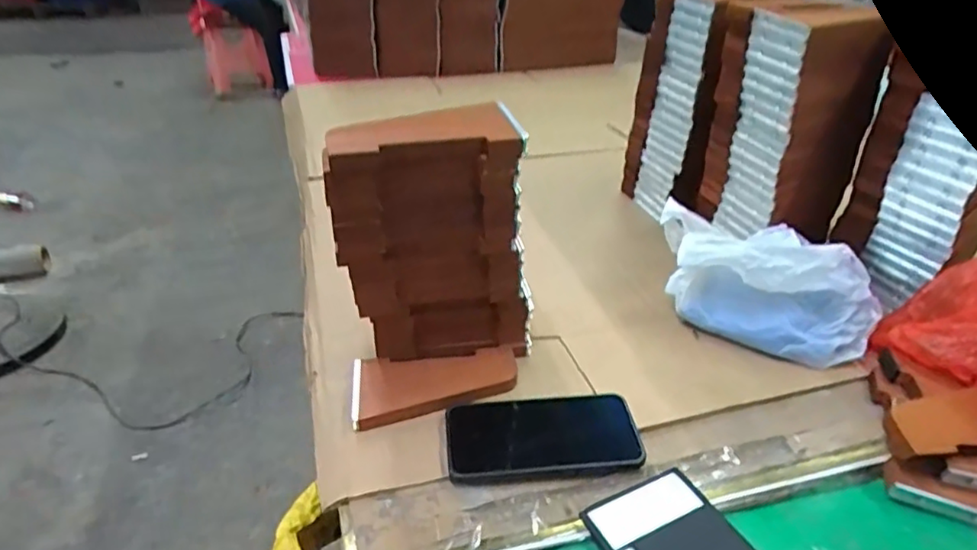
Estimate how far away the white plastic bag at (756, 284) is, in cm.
62.7
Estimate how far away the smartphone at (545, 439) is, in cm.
51.3
